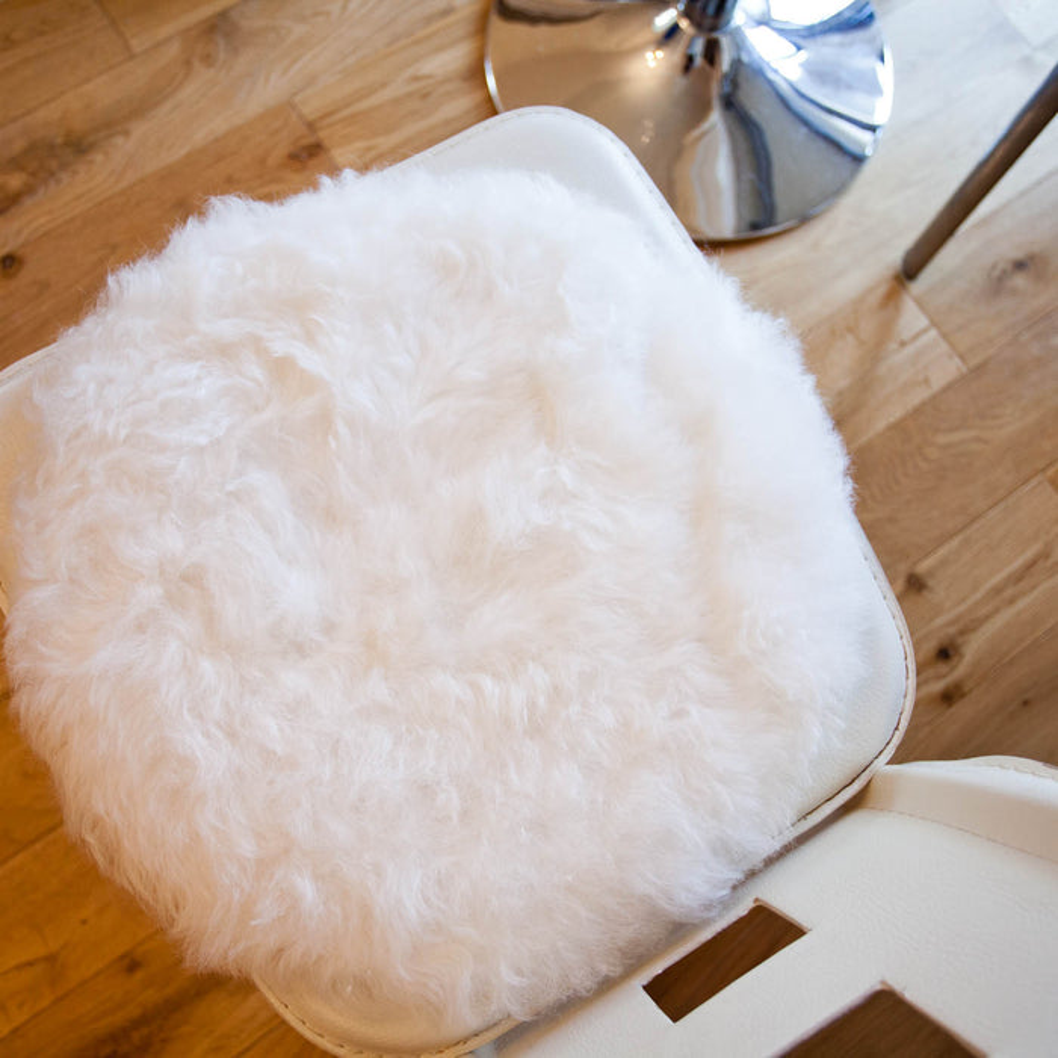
The Euclidean distance from the chair seat cushion @ column 430, row 588 to the surface at column 65, row 585 measures 152 millimeters.
Going straight from the surface at column 761, row 363 to the surface at column 185, row 408 covers 254 millimeters.
Relative to the camera, the surface at column 304, row 445 sits at a depth of 551 millimeters.
The picture puts the chair seat cushion @ column 430, row 588 at a depth of 543 millimeters.
